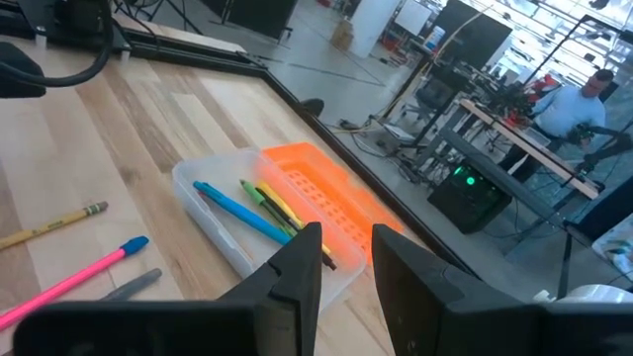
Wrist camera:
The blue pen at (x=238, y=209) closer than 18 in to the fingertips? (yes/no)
yes
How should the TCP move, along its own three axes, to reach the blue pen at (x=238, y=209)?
left by 4.0 in; down by 4.2 in; forward by 9.4 in
